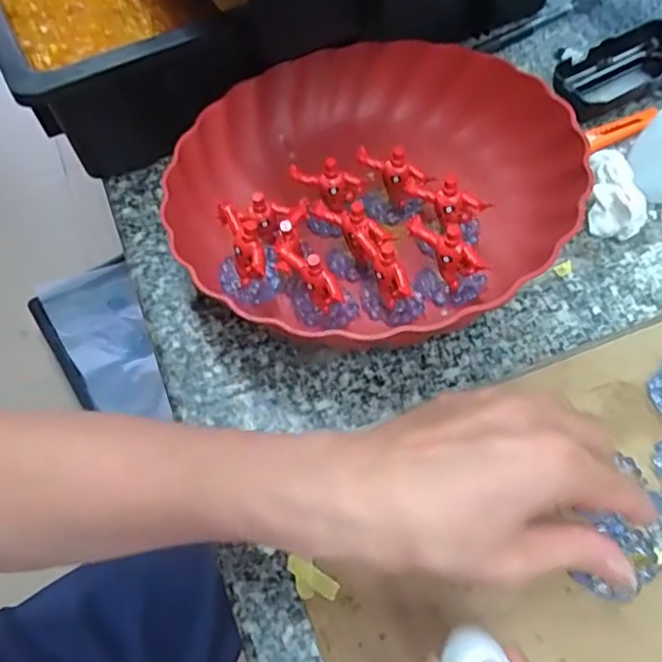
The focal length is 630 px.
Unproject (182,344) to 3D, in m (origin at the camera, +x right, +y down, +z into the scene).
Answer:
(-0.088, 0.008, 0.372)

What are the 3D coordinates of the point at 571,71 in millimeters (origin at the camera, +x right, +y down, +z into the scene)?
(180, -194, 469)

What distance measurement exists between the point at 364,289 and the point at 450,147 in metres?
0.145

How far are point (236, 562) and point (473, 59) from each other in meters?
0.349

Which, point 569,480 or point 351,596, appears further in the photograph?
point 351,596

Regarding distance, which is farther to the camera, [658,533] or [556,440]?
[658,533]

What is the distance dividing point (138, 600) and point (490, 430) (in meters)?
0.323

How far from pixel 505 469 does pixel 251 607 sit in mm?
143

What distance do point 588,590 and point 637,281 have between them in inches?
7.57

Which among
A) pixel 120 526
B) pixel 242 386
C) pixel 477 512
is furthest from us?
pixel 242 386

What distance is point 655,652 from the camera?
0.263m

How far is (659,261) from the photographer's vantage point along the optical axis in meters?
0.390

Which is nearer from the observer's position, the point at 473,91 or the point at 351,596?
the point at 351,596

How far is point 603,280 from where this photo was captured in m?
0.383

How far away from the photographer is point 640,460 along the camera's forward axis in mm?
308

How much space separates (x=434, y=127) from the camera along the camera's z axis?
0.450m

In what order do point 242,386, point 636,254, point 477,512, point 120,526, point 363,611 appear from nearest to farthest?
point 477,512
point 120,526
point 363,611
point 242,386
point 636,254

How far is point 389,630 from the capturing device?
10.77 inches

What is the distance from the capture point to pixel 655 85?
0.452 metres

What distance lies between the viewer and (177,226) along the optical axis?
0.397 m

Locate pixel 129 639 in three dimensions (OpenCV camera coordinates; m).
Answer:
(-0.137, 0.209, 0.426)

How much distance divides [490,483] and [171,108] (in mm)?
337

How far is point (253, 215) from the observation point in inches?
14.63
